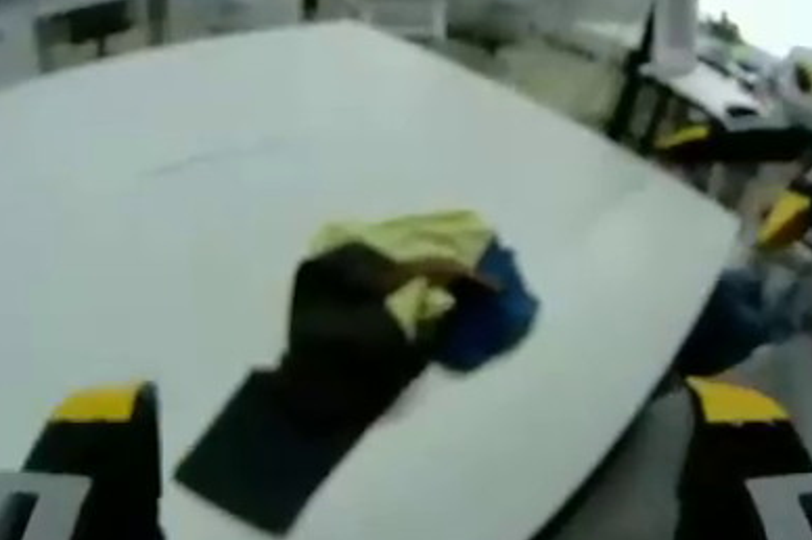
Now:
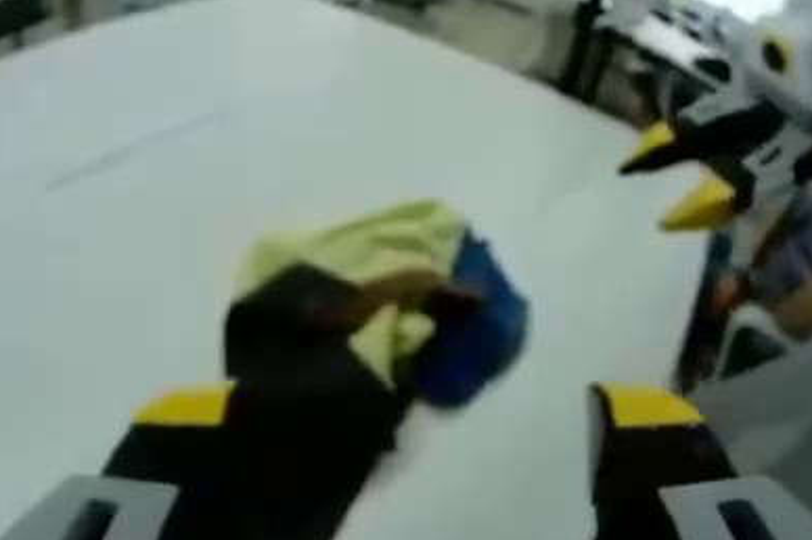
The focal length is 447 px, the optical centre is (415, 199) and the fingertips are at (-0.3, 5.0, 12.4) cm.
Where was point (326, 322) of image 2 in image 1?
[369, 284]
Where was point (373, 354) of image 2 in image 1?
[403, 313]
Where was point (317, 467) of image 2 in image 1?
[346, 395]
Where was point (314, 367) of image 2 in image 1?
[356, 315]
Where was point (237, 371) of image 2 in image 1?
[300, 314]
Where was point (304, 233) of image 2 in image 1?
[362, 222]
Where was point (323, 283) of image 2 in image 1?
[371, 256]
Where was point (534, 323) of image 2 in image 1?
[543, 318]
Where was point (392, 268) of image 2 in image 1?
[426, 253]
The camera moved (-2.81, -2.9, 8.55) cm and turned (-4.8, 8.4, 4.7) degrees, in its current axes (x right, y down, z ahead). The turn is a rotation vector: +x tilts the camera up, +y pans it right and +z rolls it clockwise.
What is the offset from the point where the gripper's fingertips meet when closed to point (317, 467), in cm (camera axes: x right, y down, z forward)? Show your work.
In image 1: (346, 395)
Lens distortion: too large to triangulate
Estimated depth ≈ 21.6 cm
Right of the camera ≈ -5.6 cm
Down from the camera ≈ 15.2 cm
From the fingertips = (right, down, depth) − fingertips = (-5.6, 15.2, 21.6) − (-0.3, 5.0, 12.4) = (-5.3, 10.2, 9.2) cm
Between the fingers? no
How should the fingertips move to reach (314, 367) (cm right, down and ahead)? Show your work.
In image 1: (356, 315)
Lens distortion: too large to triangulate
Estimated depth ≈ 22.7 cm
Right of the camera ≈ -5.5 cm
Down from the camera ≈ 9.1 cm
From the fingertips = (right, down, depth) − fingertips = (-5.5, 9.1, 22.7) − (-0.3, 5.0, 12.4) = (-5.2, 4.1, 10.3) cm
Between the fingers? no
